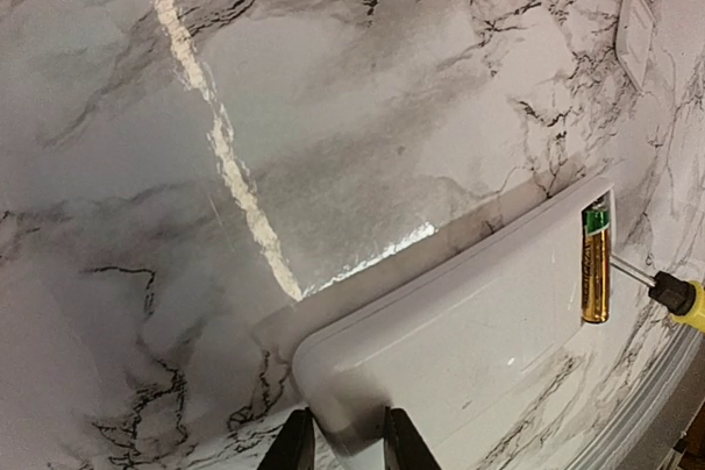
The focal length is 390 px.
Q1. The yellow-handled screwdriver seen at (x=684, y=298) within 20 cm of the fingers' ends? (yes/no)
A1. Yes

